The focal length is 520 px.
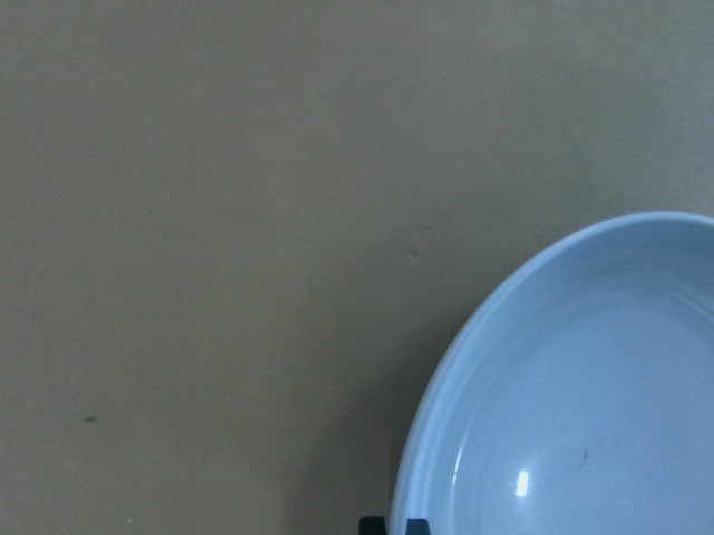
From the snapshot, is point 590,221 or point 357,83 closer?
point 357,83

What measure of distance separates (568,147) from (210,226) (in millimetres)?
134

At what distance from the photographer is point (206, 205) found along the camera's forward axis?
162 mm

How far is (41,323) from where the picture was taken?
14.9 cm

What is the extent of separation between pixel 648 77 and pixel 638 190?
0.150ft

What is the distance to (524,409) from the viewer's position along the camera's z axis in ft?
0.56

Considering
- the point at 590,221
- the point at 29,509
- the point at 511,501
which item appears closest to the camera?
the point at 29,509

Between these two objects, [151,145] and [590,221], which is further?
[590,221]

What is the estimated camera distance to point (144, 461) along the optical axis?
0.508 ft

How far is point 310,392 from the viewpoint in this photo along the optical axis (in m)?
0.17

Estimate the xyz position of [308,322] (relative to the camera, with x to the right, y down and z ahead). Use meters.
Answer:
(-0.016, 0.017, 0.169)

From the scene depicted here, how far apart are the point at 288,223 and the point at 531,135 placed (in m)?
0.10

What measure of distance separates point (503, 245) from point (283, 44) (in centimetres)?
10.2

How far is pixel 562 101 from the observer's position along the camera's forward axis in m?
0.20

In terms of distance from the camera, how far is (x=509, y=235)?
7.39 inches

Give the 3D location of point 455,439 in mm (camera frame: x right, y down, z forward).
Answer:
(32, 54, 167)

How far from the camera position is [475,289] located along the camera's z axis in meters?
0.18

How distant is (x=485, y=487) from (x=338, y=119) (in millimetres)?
130

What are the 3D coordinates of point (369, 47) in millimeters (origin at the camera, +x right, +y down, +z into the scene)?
(4, -76, 177)

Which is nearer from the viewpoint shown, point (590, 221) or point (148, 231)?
point (148, 231)

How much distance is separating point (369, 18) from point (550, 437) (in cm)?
15.4

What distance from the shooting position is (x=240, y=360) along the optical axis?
163 mm

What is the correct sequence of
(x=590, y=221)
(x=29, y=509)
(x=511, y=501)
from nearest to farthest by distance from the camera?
(x=29, y=509) < (x=511, y=501) < (x=590, y=221)
